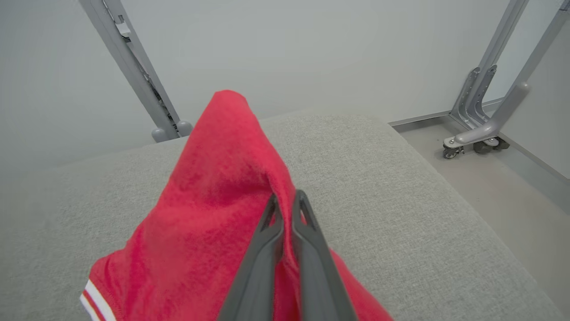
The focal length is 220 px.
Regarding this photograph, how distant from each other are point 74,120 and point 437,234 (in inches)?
30.80

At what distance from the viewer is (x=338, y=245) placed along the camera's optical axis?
0.696 ft

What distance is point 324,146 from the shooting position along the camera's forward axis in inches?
12.65

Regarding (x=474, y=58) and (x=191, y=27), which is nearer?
(x=191, y=27)

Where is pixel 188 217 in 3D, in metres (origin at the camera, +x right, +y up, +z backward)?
(-0.061, -0.036, -0.138)

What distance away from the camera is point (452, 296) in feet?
0.571

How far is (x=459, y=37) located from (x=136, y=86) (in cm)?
92.0

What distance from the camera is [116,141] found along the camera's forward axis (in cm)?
61.7

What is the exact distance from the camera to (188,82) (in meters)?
0.573

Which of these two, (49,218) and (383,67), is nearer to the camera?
(49,218)

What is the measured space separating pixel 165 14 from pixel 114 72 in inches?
7.22

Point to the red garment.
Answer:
(213, 187)

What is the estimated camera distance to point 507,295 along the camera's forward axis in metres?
0.170

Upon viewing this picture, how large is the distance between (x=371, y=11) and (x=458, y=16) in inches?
10.74

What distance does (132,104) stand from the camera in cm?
56.6

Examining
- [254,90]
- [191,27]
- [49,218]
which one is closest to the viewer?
[49,218]

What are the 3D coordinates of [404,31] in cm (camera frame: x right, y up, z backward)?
(32.8, 35.2, -60.2)

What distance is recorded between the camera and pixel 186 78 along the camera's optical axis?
0.565 m
